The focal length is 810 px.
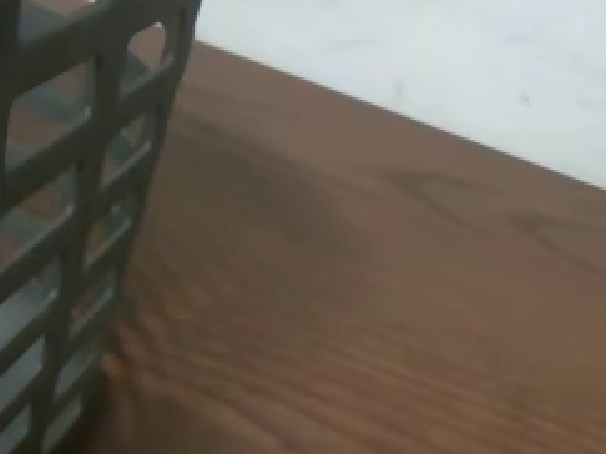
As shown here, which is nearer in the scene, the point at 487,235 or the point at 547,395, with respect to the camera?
the point at 547,395

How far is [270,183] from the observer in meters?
0.479

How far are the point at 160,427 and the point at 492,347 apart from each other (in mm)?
167

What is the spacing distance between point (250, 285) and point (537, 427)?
15.0 cm

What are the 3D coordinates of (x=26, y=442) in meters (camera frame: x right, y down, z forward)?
(-0.070, 0.057, 0.228)

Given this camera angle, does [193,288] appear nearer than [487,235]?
Yes

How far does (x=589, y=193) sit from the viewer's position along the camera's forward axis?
57.3 centimetres

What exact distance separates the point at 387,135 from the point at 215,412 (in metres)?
0.294

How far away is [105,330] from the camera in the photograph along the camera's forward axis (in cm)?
25.1

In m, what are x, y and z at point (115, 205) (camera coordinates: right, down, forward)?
(-0.046, -0.005, 0.226)

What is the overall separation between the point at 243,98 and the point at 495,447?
0.312 meters

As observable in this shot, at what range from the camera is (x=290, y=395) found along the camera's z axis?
13.41 inches

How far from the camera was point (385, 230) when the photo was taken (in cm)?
46.4

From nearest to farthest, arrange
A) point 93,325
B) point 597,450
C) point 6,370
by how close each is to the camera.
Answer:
point 6,370, point 93,325, point 597,450

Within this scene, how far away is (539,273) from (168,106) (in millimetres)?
306

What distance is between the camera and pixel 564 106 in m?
0.566

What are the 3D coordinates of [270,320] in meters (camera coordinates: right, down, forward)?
(-0.013, 0.043, 0.379)

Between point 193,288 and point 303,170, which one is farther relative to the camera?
point 303,170

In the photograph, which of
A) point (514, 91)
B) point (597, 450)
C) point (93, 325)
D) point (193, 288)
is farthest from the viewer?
point (514, 91)

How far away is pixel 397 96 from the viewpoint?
0.599 meters

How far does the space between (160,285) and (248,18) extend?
0.929 feet

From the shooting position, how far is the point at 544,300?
0.441 metres

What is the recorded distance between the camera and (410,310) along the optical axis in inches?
15.96
